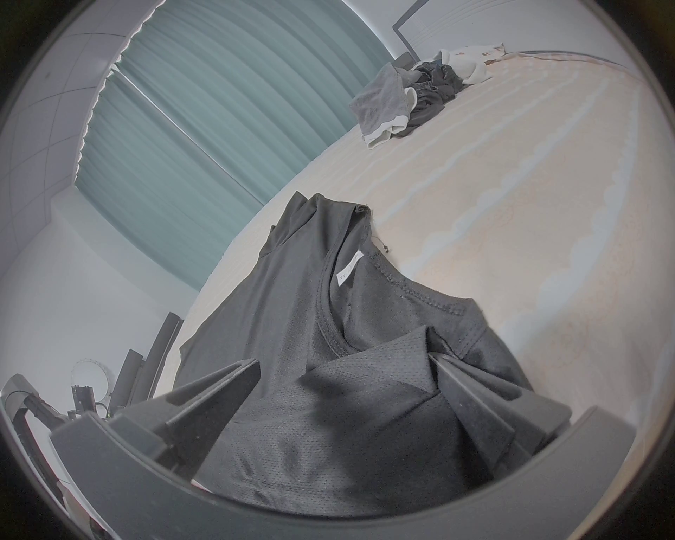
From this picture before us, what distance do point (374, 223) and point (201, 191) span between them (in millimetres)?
1927

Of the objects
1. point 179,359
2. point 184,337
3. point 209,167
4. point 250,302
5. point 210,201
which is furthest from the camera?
point 210,201

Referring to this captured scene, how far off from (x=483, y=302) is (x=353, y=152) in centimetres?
52.3

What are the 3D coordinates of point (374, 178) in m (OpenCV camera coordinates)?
(0.056, -0.137, 0.252)

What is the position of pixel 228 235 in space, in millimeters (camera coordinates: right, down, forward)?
(-1162, -372, 1751)

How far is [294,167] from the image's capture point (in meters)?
1.42

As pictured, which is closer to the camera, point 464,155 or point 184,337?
point 464,155

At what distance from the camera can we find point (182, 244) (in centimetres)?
170.2

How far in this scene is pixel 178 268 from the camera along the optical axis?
6.142ft

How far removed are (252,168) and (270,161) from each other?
16.7 cm

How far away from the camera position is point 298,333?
0.15 meters

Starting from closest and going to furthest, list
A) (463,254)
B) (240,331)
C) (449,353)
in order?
(449,353) < (463,254) < (240,331)

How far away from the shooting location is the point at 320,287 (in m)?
0.16

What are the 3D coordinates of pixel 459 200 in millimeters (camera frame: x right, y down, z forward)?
(98, -56, 125)

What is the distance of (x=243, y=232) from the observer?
1.18 meters

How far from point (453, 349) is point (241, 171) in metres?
1.80

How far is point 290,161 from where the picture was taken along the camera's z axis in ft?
4.53

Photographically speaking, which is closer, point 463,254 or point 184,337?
point 463,254

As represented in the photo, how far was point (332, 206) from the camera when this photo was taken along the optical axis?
10.37 inches

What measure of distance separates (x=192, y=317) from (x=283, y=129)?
1.45 meters

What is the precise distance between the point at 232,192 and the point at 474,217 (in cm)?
185.0

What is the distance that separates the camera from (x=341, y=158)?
0.51 m

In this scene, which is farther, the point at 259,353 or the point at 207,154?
the point at 207,154
